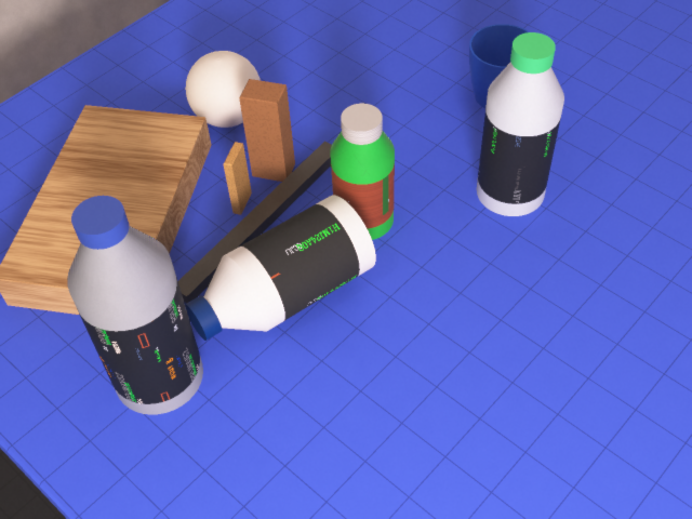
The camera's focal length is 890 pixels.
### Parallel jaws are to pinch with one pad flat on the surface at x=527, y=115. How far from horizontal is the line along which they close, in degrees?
27

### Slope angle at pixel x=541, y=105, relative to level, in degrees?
63

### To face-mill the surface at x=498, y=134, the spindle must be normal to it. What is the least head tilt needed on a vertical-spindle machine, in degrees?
90

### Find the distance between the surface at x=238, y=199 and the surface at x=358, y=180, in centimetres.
11.5

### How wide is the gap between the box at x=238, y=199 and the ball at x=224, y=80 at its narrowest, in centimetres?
6.2

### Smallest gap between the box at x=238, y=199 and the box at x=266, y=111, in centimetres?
1.8

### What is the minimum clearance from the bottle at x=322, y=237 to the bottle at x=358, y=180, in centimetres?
0.9

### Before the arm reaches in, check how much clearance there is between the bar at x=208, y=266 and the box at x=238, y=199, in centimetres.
1.1

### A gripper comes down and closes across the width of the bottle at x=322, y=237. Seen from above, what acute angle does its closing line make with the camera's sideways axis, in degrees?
56

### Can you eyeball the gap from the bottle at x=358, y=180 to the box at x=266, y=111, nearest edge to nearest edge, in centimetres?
5.3

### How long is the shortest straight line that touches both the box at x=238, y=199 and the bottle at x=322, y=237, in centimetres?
6.1

